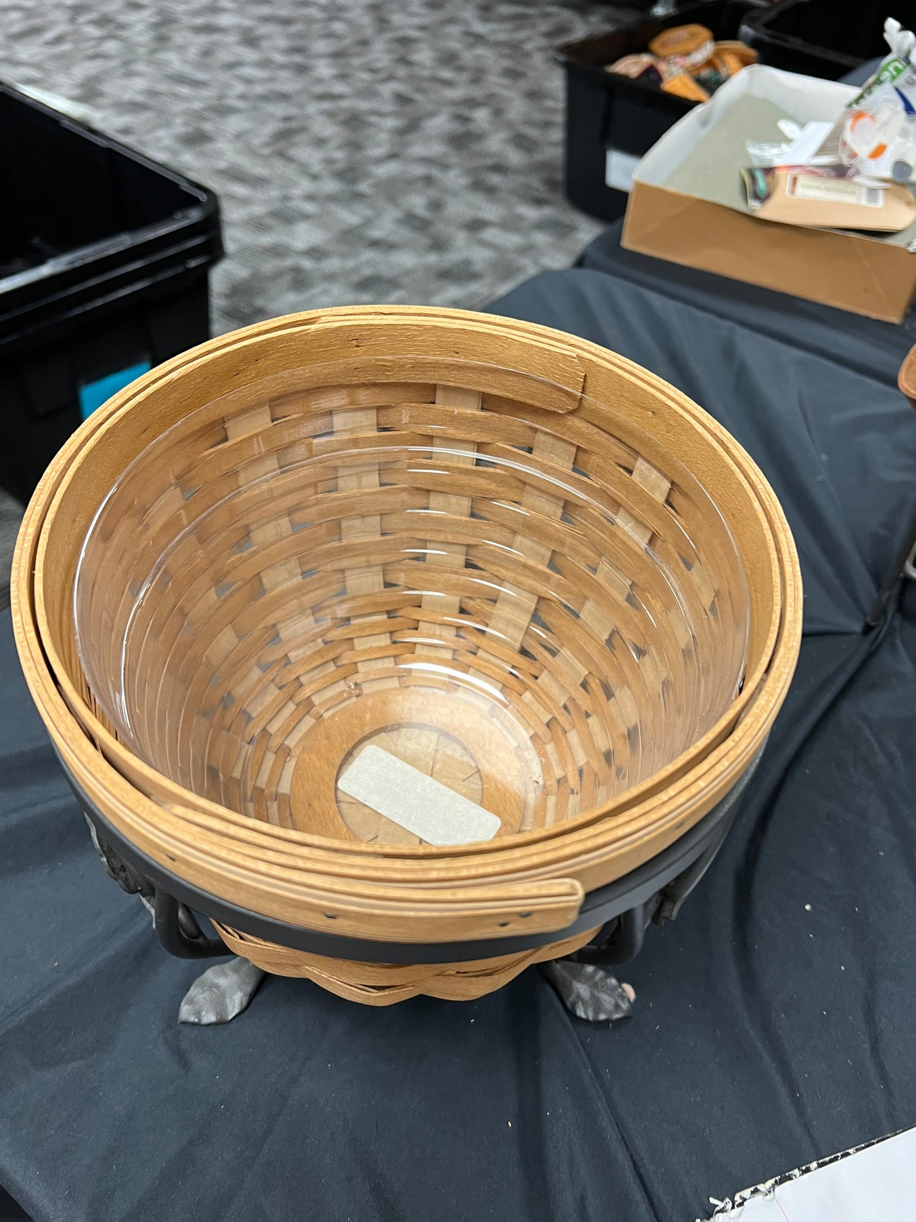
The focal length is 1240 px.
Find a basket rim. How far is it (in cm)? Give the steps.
Location: (636, 796)
Endpoints: (14, 564), (795, 624)
Span in pixels = sqrt((795 - 14)**2 + (624 - 564)**2) = 783 px
True span ~ 28.4 cm
Distance from the camera = focal length * true span / span in pixels = 1240 * 28.4 / 783 = 45.0 cm
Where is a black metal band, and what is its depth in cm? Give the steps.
Location: (440, 952)
Endpoints: (156, 888), (699, 874)
Span in pixels = sqrt((699 - 156)**2 + (888 - 874)**2) = 543 px
True span ~ 18.5 cm
Distance from the camera = focal length * true span / span in pixels = 1240 * 18.5 / 543 = 42.2 cm
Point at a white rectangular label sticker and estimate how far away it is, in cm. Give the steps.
Location: (416, 799)
Endpoints: (348, 768), (492, 837)
Span in pixels = sqrt((492 - 348)**2 + (837 - 768)**2) = 160 px
True span ~ 7.9 cm
Distance from the camera = focal length * true span / span in pixels = 1240 * 7.9 / 160 = 61.2 cm
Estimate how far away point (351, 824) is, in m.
0.600
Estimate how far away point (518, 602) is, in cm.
67.0
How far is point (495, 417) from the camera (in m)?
0.606
